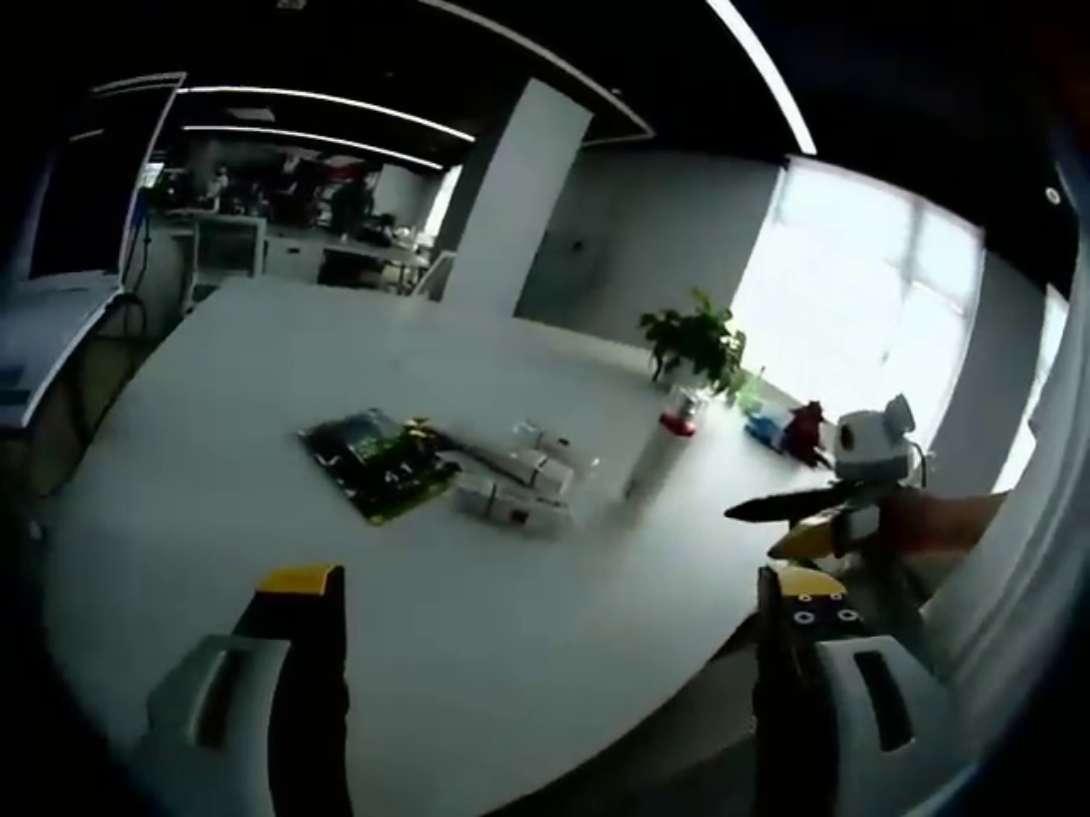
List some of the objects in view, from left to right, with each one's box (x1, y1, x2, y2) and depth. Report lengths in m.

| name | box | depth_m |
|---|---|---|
| white bottle | [623, 390, 702, 502] | 0.379 |
| green potted plant | [639, 288, 746, 393] | 1.029 |
| red object | [782, 402, 828, 466] | 1.024 |

